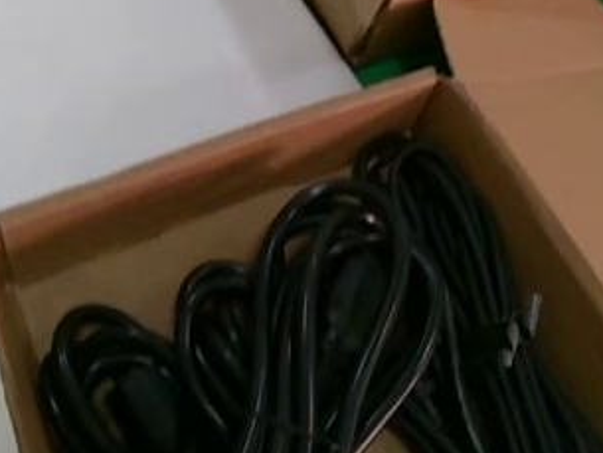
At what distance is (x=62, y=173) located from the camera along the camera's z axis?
311mm

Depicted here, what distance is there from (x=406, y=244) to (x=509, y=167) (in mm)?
53

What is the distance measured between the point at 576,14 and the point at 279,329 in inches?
9.59

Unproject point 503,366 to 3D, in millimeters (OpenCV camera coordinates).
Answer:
(70, 49, 278)

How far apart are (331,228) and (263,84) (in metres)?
0.101

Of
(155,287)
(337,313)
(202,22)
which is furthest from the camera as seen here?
(202,22)

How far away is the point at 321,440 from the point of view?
232 mm

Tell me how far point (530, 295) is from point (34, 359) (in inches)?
7.05

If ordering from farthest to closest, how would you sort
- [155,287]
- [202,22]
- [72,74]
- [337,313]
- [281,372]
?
[202,22]
[72,74]
[155,287]
[337,313]
[281,372]

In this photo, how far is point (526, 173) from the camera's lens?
29.1 cm

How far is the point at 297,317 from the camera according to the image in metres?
0.253

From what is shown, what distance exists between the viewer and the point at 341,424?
0.236 metres

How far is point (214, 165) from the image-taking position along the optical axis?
27.3cm

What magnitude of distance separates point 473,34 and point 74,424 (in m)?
0.223

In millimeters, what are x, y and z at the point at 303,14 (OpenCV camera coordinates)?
(1, -104, 373)

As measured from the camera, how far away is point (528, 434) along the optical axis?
0.272 m

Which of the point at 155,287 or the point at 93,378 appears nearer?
the point at 93,378

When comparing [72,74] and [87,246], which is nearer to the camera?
[87,246]

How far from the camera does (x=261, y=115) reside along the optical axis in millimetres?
343

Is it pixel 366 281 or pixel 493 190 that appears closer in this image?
pixel 366 281

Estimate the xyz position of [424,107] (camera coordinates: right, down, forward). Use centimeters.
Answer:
(5.0, -4.9, 31.6)

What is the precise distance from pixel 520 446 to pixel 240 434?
101 mm

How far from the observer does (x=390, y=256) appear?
27.8cm
